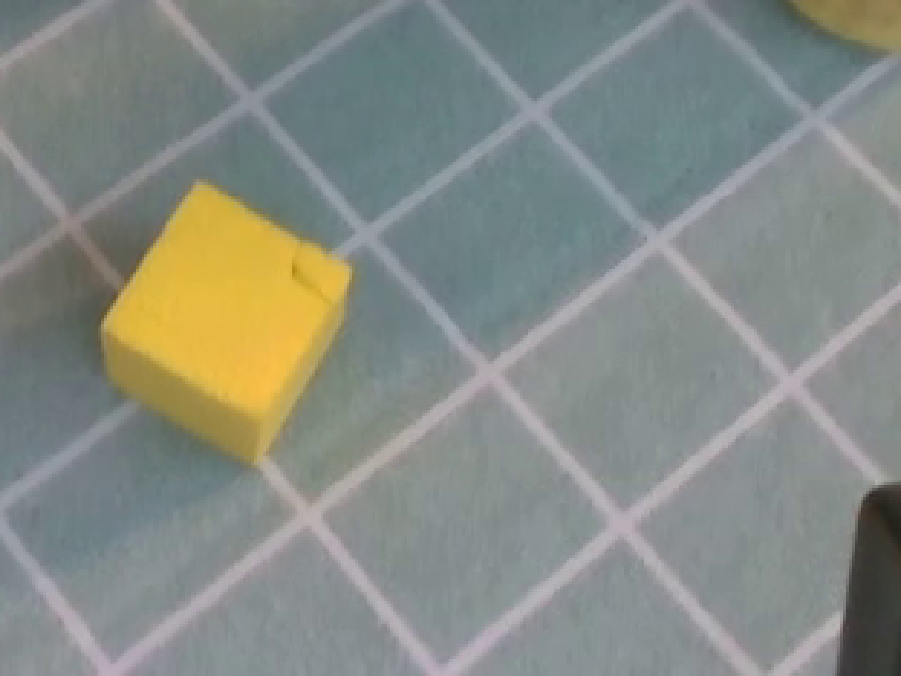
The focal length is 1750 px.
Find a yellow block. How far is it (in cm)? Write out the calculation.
Position in the image: (220, 330)
Endpoints: (168, 415), (279, 228)
Size in the image = sqrt((279 - 168)^2 + (415 - 228)^2) = 217 px
Real size ≈ 4.4 cm
Distance = focal length * real size / size in the image = 1750 * 4.4 / 217 = 35.5 cm
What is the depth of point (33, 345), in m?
0.37
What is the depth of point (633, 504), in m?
0.36
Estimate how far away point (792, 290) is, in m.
0.39
